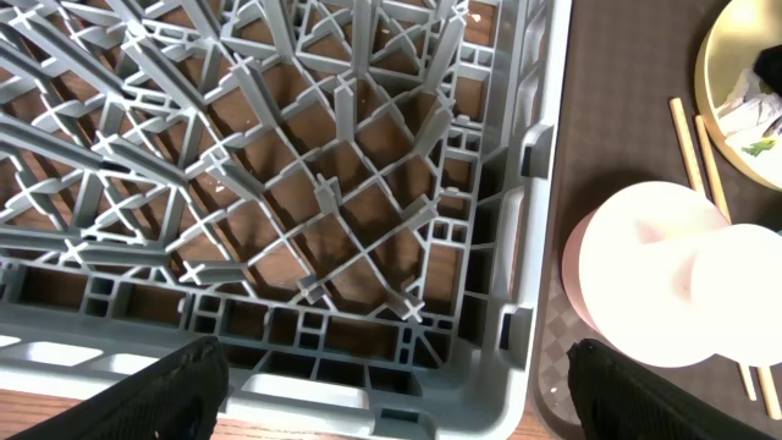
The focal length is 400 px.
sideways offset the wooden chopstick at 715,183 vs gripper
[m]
right 0.26 m

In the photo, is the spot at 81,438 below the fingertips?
yes

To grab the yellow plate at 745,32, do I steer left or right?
right

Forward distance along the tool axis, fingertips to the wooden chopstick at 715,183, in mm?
223 mm

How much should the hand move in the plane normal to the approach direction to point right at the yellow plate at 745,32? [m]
right 0.29 m / up 0.07 m

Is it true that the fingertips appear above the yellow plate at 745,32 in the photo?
no

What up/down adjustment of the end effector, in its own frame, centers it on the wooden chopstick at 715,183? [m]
down 0.04 m

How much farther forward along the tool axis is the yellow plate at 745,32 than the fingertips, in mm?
285 mm

